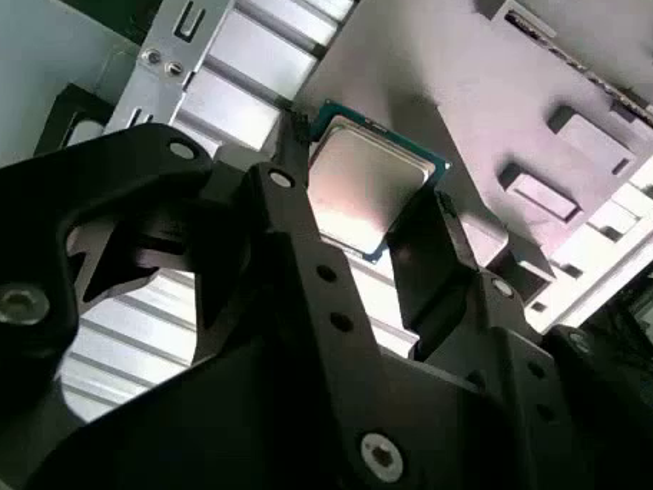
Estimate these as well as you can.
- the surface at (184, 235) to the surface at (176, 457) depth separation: 0.05 m
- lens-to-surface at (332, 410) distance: 0.07 m
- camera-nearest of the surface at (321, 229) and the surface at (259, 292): the surface at (259, 292)
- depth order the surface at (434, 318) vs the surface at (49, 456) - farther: the surface at (434, 318)
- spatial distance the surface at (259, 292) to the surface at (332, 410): 0.03 m
